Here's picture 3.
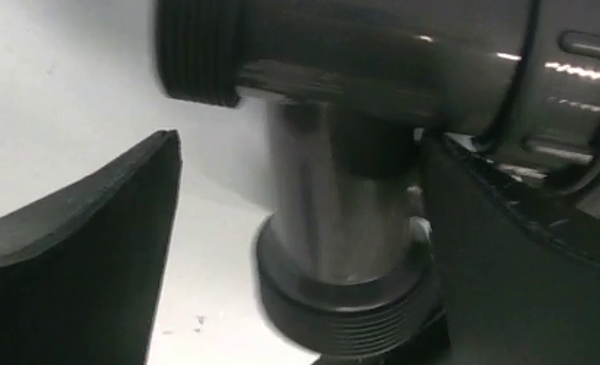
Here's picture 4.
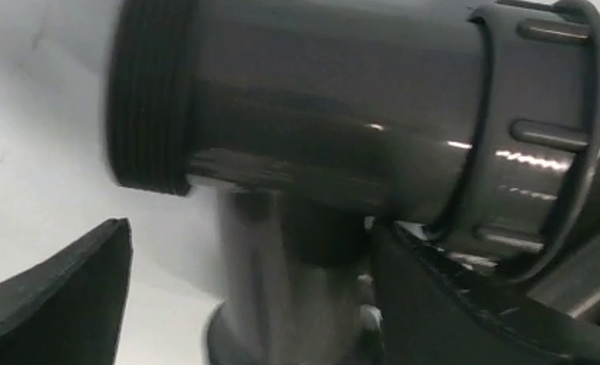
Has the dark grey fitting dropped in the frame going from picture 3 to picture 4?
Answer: yes
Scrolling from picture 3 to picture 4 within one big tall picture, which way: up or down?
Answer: up
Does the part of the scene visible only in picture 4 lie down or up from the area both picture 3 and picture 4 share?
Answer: up
